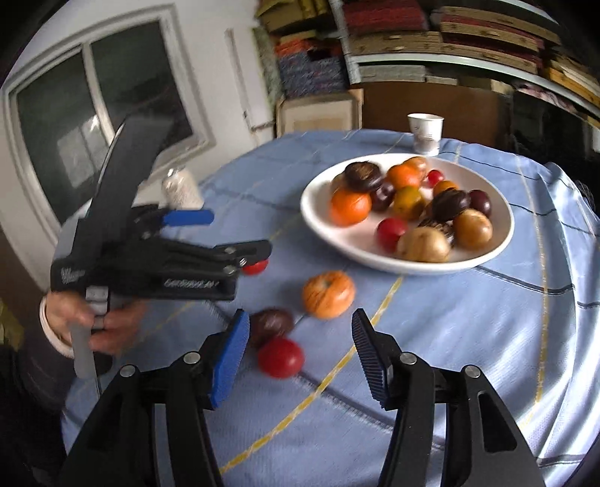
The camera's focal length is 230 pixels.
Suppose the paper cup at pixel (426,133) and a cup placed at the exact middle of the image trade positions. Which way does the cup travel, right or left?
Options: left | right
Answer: right
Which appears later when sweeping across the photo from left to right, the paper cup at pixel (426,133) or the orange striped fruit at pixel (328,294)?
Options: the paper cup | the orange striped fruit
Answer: the paper cup
